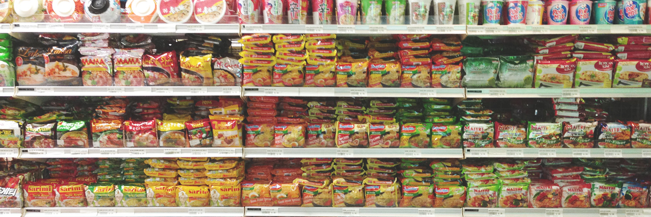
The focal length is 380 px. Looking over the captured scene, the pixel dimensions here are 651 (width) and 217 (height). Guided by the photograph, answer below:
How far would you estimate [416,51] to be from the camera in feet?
6.93

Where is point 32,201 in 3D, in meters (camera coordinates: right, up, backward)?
(-1.66, -0.53, -2.17)

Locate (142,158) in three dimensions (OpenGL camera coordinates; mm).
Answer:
(-1125, -308, -2354)

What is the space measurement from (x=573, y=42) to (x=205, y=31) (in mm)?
1981

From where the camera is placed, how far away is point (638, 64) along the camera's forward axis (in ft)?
6.65

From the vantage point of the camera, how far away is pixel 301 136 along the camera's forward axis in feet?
7.06

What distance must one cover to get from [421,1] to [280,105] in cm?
100

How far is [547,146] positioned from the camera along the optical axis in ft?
6.94

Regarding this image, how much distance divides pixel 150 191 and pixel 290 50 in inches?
44.7

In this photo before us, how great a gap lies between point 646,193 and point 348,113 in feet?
5.68

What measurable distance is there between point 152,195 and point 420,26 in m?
1.76

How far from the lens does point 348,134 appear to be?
2.13 metres

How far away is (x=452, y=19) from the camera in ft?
6.48

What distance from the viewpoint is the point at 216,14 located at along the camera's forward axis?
198 cm

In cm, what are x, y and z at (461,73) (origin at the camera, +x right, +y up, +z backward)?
(75, 19, -212)

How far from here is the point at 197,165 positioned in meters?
2.22

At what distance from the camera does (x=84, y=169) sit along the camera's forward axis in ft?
7.69

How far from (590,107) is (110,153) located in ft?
9.04
